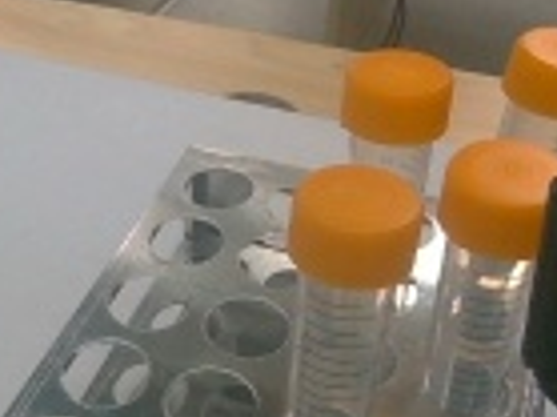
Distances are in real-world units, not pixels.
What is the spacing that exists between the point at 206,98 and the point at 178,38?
0.102 m

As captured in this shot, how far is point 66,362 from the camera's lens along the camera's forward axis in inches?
7.11

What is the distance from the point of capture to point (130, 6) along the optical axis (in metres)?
1.991

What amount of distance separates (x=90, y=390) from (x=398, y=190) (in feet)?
0.254

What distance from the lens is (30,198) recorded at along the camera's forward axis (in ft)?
1.117

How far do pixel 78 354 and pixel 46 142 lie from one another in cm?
20.3

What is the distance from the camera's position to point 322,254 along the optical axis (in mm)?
141

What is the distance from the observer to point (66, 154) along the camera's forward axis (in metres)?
0.366

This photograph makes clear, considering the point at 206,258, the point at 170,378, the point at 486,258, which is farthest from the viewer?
the point at 206,258

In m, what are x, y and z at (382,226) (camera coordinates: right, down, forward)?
(0.015, 0.003, 0.139)

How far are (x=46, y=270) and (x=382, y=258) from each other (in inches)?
7.78

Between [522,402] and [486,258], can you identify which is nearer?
[486,258]

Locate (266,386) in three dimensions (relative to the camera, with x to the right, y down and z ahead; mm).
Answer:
(-3, 37, 183)

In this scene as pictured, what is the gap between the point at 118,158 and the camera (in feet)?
1.198

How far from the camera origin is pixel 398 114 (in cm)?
17.1

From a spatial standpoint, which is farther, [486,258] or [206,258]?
[206,258]

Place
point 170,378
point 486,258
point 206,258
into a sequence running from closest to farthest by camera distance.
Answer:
point 486,258 < point 170,378 < point 206,258

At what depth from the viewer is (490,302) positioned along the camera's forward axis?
0.537 ft

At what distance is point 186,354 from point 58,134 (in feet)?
0.702

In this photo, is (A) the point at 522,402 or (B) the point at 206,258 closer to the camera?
(A) the point at 522,402

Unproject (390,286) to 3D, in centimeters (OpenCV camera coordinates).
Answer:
(1.7, 1.3, 14.5)

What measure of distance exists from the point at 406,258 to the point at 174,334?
0.225 ft

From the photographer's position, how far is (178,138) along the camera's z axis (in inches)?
14.97
